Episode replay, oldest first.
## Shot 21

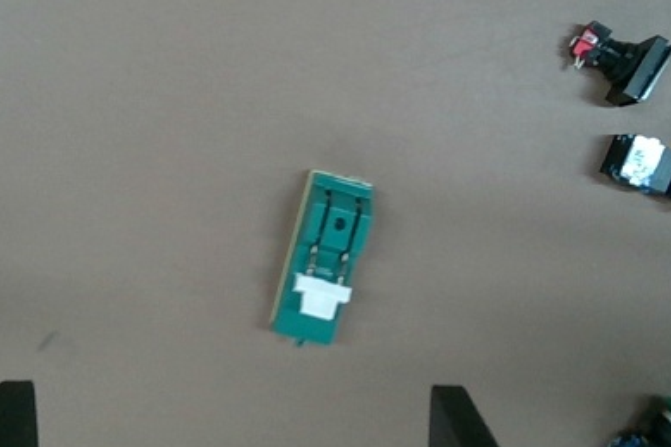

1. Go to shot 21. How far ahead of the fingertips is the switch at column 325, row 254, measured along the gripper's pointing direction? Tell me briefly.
About 304 millimeters along the axis.
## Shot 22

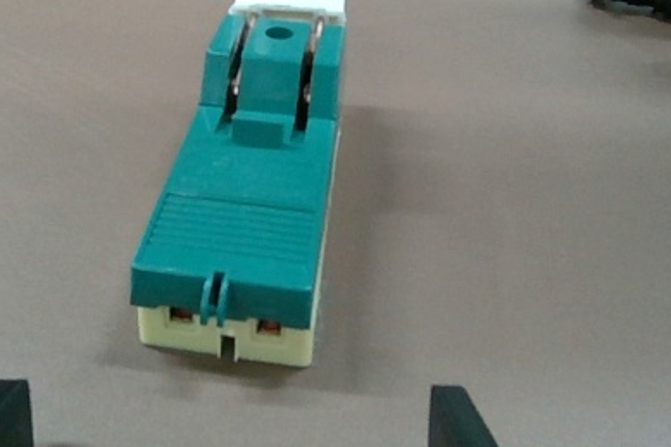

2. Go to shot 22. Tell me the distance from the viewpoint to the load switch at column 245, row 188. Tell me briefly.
It's roughly 178 millimeters from the lens.
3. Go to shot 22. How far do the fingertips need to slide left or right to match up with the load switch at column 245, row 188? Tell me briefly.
That's 3 millimeters right.
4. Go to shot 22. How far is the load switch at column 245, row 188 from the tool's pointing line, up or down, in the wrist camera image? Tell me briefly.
About 56 millimeters up.
